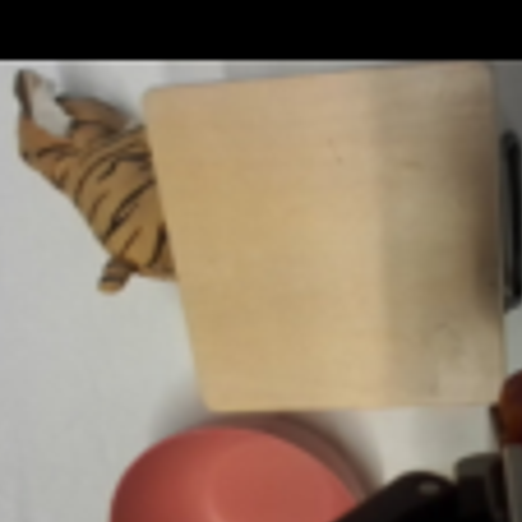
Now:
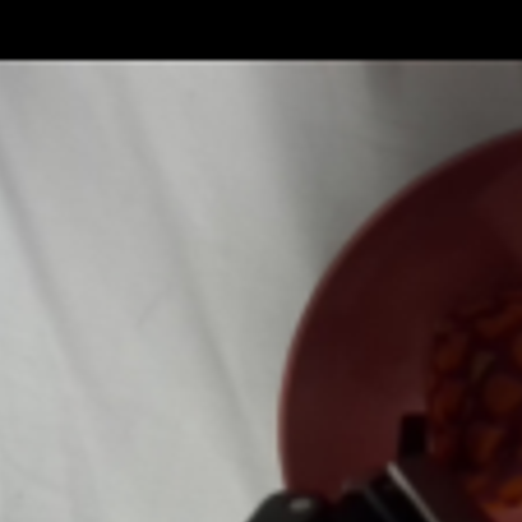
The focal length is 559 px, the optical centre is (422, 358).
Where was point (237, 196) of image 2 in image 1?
[123, 383]
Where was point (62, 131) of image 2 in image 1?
[40, 337]
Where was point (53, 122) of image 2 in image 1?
[36, 332]
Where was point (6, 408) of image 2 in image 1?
out of view
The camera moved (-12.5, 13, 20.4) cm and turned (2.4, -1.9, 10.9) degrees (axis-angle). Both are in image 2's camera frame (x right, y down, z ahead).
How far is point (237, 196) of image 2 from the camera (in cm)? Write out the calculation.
In image 1: (123, 383)
Lens distortion: small
Corrected for the turn = (123, 383) rotated by (-2.4, 1.9, -10.9) degrees = (157, 460)
Parallax in y = 460 - 196 = 264 px
Pixels from centre = 460 - 358 = 102 px
Depth = (focal length · move down - pixels from centre · move ahead) / parallax = (559 · 13 - 102 · 20.4) / 264 = (7267 - 2080.8) / 264 = 5186.2 / 264 = 19.6 cm
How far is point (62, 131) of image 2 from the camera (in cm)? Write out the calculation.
In image 1: (40, 337)
Lens distortion: small
Corrected for the turn = (40, 337) rotated by (-2.4, 1.9, -10.9) degrees = (71, 430)
Parallax in y = 430 - 131 = 299 px
Pixels from centre = 430 - 358 = 72 px
Depth = (focal length · move down - pixels from centre · move ahead) / parallax = (559 · 13 - 72 · 20.4) / 299 = (7267 - 1468.8) / 299 = 5798.2 / 299 = 19.4 cm
